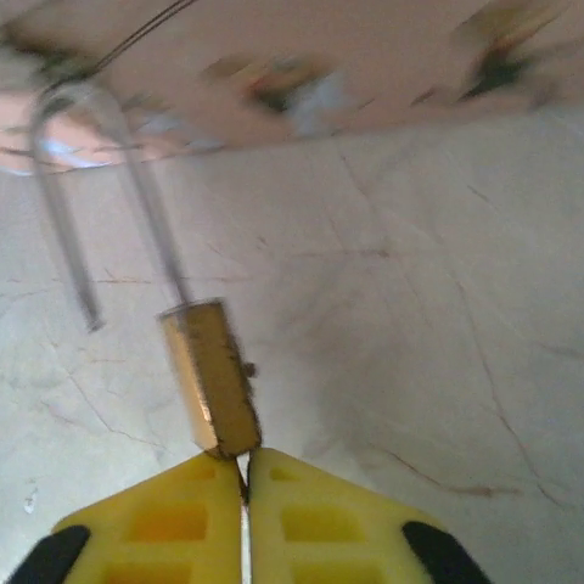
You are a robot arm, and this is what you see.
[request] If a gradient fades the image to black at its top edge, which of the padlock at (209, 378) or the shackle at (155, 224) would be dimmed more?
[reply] The shackle.
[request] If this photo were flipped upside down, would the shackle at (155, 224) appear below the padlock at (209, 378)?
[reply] Yes.
